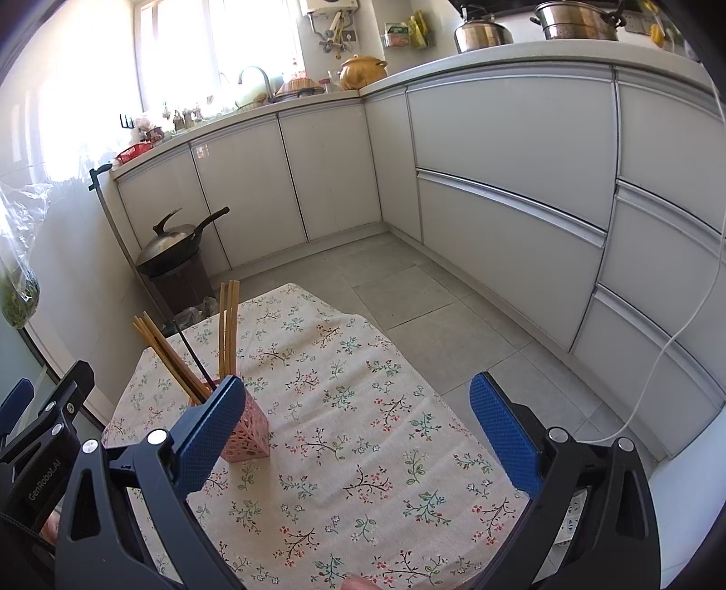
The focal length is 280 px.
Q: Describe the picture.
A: A gripper with blue pads reaches over a table with a floral cloth and a pink container of sticks, in a kitchen with white cabinets and pots on the counter.
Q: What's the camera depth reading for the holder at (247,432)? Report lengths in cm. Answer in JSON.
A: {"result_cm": 28.5}
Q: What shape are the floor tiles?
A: The floor tiles are rectangular.
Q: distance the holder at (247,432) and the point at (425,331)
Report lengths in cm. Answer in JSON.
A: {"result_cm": 64.8}
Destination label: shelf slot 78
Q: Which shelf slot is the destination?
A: Shelf slot 78
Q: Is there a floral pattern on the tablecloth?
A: Yes, the tablecloth has a floral pattern.
